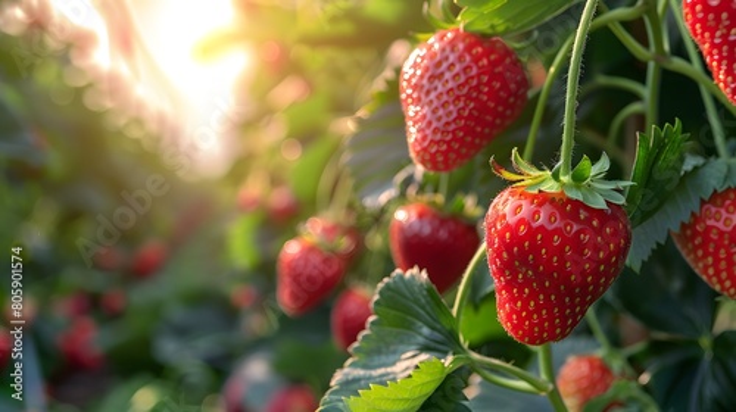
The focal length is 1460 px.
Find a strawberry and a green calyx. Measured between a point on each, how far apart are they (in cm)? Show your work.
Strawberry: at (554, 246), depth ~ 33.5 cm
Green calyx: at (571, 184), depth ~ 33.4 cm
Difference across the image ~ 1.5 cm
Depth difference = 33.5 - 33.4 = 0.1 cm
Straight-line distance = sqrt(difference across the image**2 + depth difference**2) = sqrt(1.5**2 + 0.1**2) = 1.5 cm
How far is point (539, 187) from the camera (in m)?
0.337
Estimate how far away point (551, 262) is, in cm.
33.7
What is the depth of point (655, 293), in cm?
43.2
